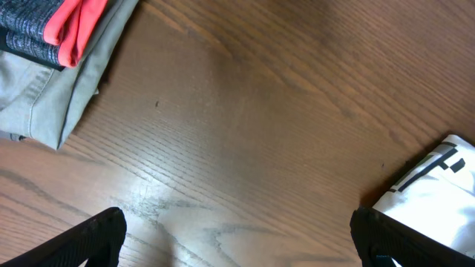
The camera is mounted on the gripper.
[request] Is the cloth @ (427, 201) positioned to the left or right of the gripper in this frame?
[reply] Right
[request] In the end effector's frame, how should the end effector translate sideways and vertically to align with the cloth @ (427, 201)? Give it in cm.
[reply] Right 25.6 centimeters and down 15.2 centimeters
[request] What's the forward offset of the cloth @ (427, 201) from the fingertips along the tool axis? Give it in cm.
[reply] ~18.0 centimeters
